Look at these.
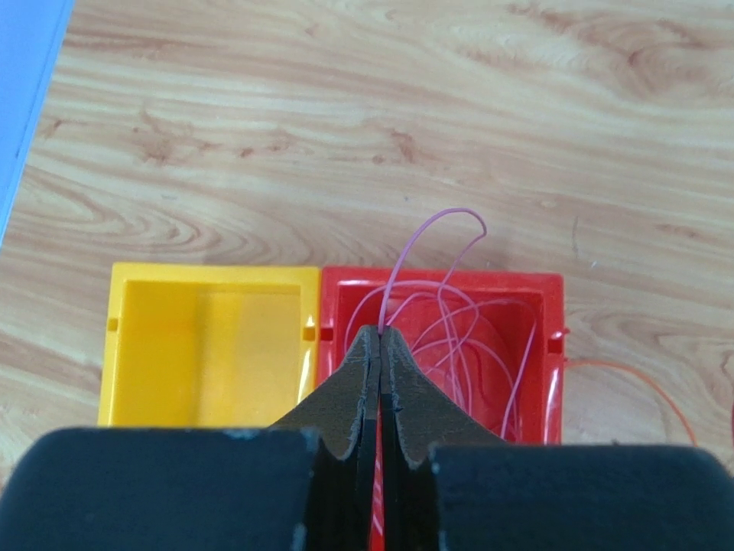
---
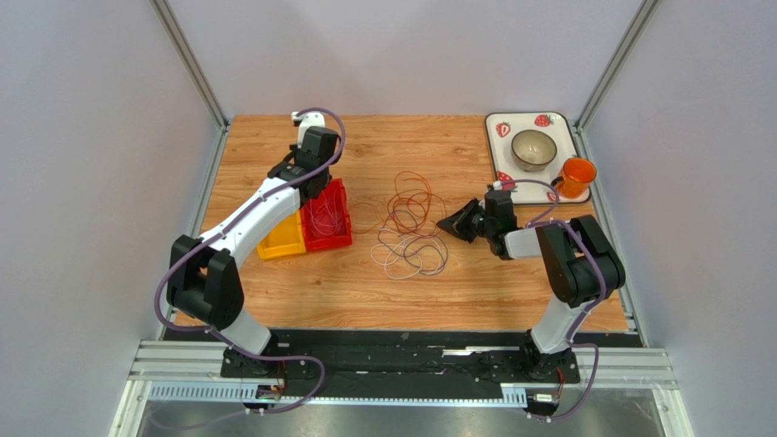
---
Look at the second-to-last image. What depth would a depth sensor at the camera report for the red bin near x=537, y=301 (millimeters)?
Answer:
Roughly 239mm.
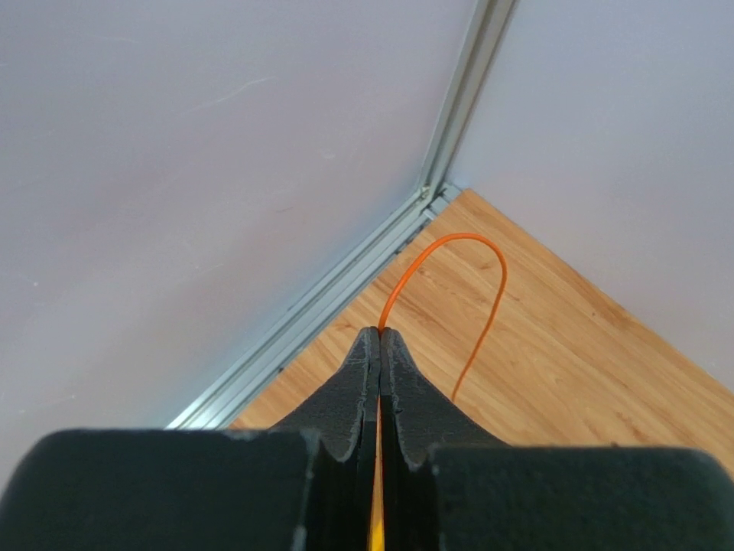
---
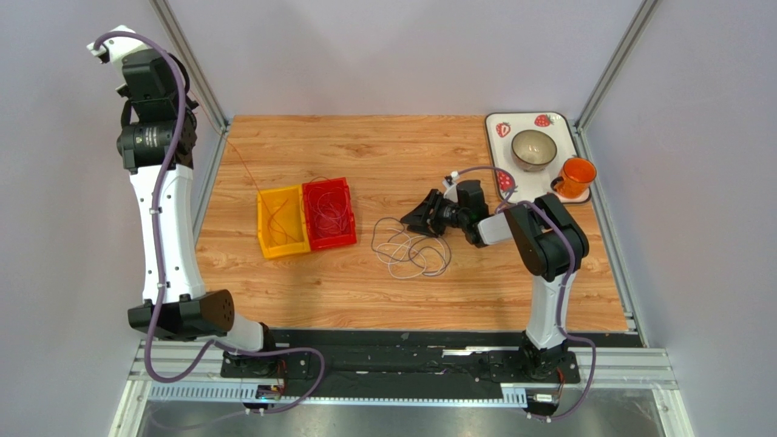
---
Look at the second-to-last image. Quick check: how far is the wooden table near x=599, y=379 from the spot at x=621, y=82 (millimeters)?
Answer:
That's roughly 352mm.
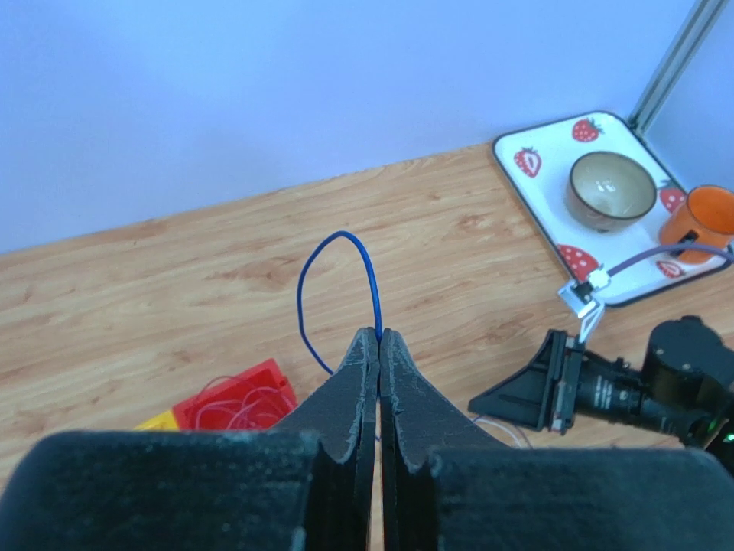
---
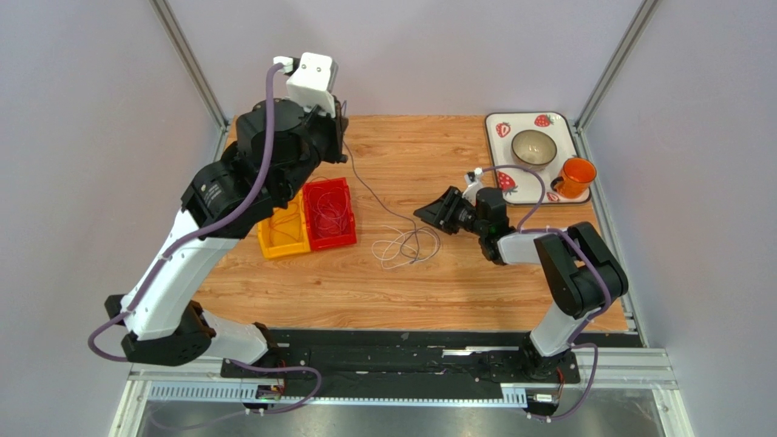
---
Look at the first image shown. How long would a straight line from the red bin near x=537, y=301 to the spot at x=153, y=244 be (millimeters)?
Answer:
Roughly 271mm in a straight line.
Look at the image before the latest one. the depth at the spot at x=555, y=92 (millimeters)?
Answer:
811mm or so.
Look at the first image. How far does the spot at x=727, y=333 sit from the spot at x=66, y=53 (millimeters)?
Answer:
~512mm
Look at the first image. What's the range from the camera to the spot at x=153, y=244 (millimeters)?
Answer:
Roughly 364mm from the viewpoint.
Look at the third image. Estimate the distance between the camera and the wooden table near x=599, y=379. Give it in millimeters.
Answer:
That's 610mm.
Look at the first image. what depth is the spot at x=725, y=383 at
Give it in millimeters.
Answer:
Depth: 286mm.
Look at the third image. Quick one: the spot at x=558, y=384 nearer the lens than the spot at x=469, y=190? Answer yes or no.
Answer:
Yes.
